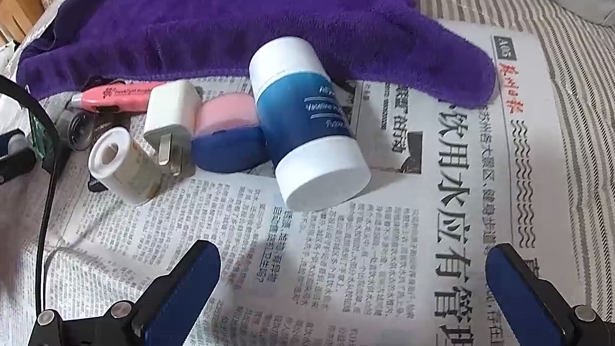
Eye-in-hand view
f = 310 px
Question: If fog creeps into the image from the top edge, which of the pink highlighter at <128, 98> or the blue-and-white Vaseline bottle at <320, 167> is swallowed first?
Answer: the pink highlighter

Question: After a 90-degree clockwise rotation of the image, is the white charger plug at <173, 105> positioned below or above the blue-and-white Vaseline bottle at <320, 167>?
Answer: above

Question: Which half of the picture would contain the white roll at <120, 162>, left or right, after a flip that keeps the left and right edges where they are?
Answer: left

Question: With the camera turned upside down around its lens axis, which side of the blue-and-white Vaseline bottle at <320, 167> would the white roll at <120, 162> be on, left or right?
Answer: right

